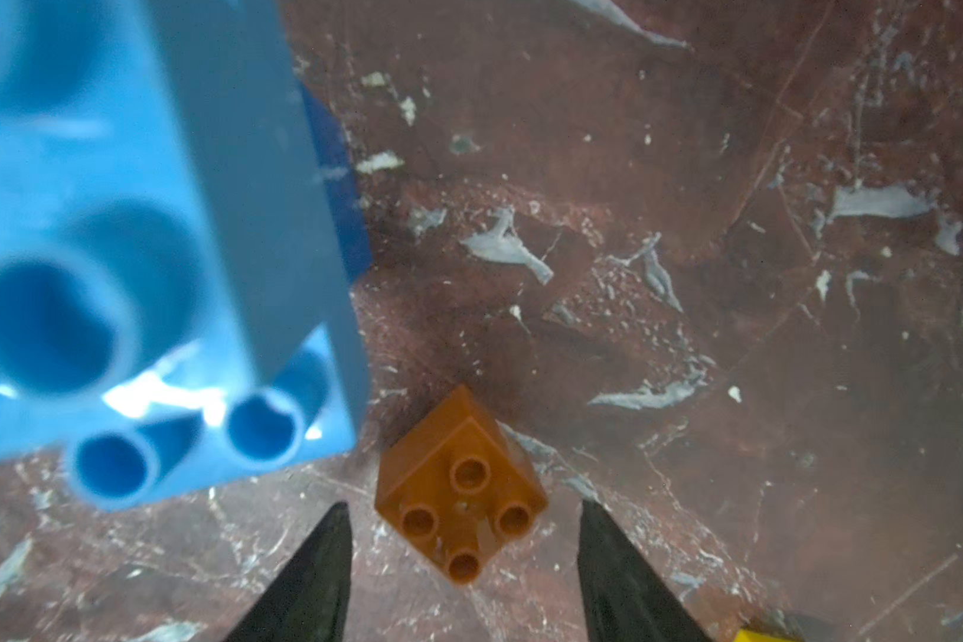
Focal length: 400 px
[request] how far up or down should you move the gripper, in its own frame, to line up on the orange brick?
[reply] Moving 6 mm up aligns it.
